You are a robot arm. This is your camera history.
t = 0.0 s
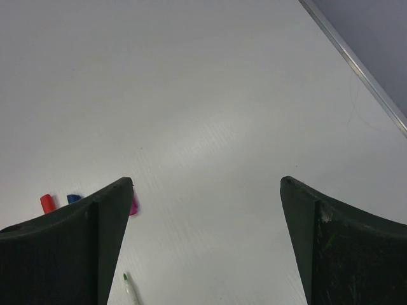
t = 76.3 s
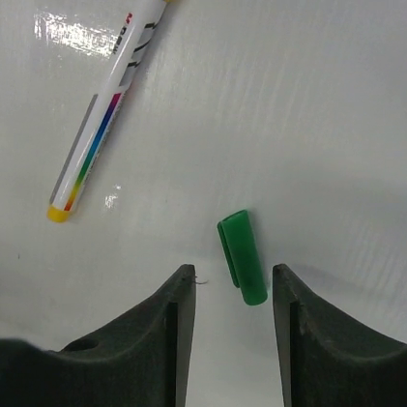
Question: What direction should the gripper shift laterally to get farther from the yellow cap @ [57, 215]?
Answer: Right

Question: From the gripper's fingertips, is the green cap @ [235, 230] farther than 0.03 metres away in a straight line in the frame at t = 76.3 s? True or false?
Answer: False

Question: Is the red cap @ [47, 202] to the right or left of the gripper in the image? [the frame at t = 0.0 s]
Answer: Left

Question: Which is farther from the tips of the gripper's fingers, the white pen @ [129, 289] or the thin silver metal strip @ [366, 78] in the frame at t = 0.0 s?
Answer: The thin silver metal strip

